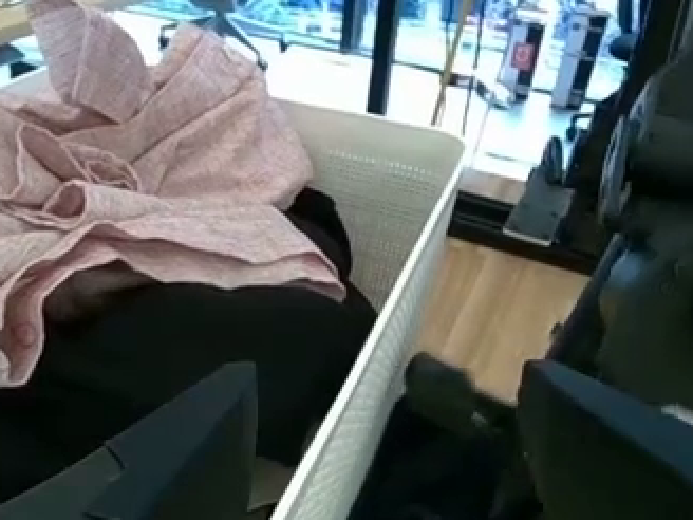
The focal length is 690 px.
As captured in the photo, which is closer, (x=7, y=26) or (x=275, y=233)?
(x=275, y=233)

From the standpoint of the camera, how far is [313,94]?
3.068m

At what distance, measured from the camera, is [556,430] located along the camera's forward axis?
0.091 meters

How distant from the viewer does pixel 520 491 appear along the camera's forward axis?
1.249 ft

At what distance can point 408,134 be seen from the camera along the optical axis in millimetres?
432

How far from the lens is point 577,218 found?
80.8cm

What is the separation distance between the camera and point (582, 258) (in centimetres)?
78.6

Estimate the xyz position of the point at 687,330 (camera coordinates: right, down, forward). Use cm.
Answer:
(14.4, 3.0, 29.5)

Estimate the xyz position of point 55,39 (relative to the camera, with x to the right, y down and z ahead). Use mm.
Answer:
(-149, -113, 345)

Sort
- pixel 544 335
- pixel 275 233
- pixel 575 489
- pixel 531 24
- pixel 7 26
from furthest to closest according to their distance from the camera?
pixel 531 24 > pixel 7 26 > pixel 544 335 > pixel 275 233 > pixel 575 489

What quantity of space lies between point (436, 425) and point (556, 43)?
133.48 inches

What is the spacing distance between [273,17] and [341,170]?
133.01 inches

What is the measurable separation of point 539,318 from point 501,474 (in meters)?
0.350

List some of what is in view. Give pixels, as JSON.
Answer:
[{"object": "black garment", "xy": [32, 392]}]

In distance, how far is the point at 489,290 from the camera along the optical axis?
2.459 feet

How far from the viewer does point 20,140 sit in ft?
1.002

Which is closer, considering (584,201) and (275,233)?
(275,233)
